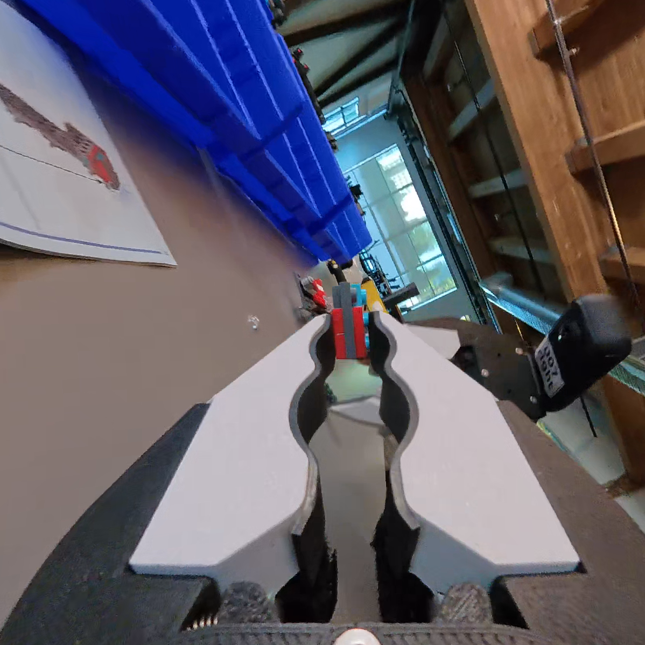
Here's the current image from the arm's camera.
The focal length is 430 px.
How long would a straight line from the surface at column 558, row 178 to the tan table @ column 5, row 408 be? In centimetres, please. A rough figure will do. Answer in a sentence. A string stretched from the surface at column 558, row 178 to the tan table @ column 5, row 408 would measure 550 cm.
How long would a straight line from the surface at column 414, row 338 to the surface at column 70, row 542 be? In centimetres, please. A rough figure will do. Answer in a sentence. A string stretched from the surface at column 414, row 338 to the surface at column 70, row 542 would measure 9 cm.
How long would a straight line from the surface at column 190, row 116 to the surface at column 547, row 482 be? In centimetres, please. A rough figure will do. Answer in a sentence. A string stretched from the surface at column 190, row 116 to the surface at column 547, row 482 would measure 36 cm.
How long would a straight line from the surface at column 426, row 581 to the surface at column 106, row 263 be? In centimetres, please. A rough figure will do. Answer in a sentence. A string stretched from the surface at column 426, row 581 to the surface at column 106, row 263 would measure 19 cm.
